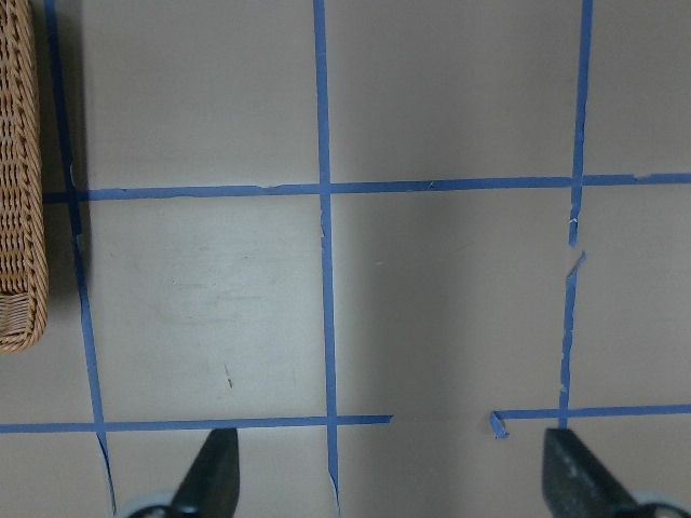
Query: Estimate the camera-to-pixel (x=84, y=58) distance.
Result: 45.1 cm
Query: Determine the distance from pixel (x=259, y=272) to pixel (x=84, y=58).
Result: 24.9 cm
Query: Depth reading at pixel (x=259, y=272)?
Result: 48.8 cm
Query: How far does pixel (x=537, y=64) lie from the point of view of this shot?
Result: 45.6 cm
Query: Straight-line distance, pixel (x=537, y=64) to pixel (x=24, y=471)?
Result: 65.5 cm
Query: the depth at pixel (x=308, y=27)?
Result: 44.8 cm
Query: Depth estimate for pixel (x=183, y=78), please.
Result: 45.5 cm
